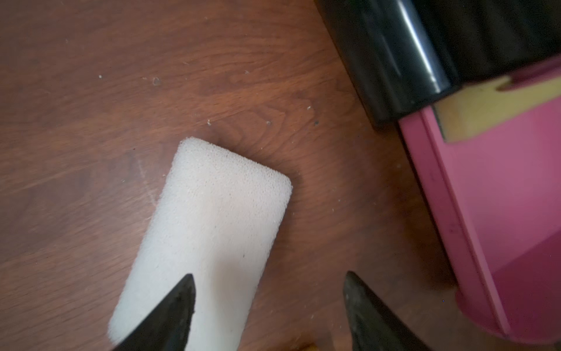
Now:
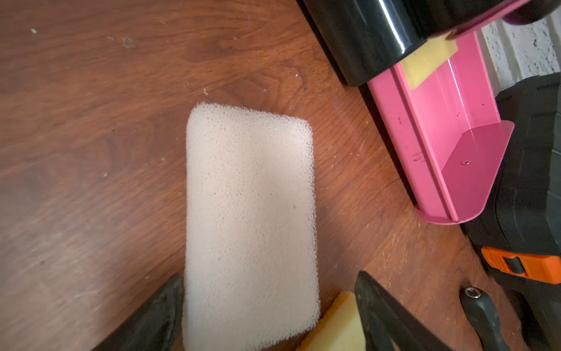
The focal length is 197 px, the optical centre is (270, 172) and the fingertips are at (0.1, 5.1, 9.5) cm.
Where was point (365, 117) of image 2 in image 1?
[398, 160]
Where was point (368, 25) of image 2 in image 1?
[393, 63]
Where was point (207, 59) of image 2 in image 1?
[216, 93]
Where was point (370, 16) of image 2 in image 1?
[396, 54]
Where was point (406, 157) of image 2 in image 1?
[440, 223]
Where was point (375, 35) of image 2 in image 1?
[399, 75]
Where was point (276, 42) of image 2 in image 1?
[291, 74]
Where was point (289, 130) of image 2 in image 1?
[266, 182]
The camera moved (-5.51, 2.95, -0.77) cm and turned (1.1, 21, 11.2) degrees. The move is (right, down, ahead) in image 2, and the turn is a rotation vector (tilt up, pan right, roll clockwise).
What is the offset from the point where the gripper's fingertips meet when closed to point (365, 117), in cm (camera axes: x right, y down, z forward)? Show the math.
Match in image 1: (398, 160)
Lens distortion: small
Corrected for the turn = (398, 160) rotated by (-1.1, -21, -11.2) degrees = (309, 151)
Disparity in x = 309 - 365 = -56 px
Pixels from centre = 309 - 270 = 39 px
Depth = (focal length * move right - pixels from centre * move ahead) / disparity = (197 * (-5.51) - 39 * (-0.77)) / (-56) = (-1085.47 - (-30.03)) / (-56) = -1055.44 / (-56) = 18.8 cm
Right of the camera ≈ 9.2 cm
Down from the camera ≈ -4.9 cm
From the fingertips = (right, down, depth) - fingertips = (9.2, -4.9, 18.8) - (0.1, 5.1, 9.5) = (9.1, -10.0, 9.3) cm
Would the fingertips close on that exact spot? no
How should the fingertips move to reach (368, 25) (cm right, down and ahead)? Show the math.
Match in image 1: (393, 63)
Lens distortion: small
Corrected for the turn = (393, 63) rotated by (-1.1, -21, -11.2) degrees = (289, 68)
Disparity in x = 289 - 368 = -79 px
Pixels from centre = 289 - 270 = 19 px
Depth = (focal length * move right - pixels from centre * move ahead) / disparity = (197 * (-5.51) - 19 * (-0.77)) / (-79) = (-1085.47 - (-14.63)) / (-79) = -1070.84 / (-79) = 13.6 cm
Right of the camera ≈ 6.8 cm
Down from the camera ≈ -9.5 cm
From the fingertips = (right, down, depth) - fingertips = (6.8, -9.5, 13.6) - (0.1, 5.1, 9.5) = (6.7, -14.6, 4.1) cm
Would the fingertips close on that exact spot? no
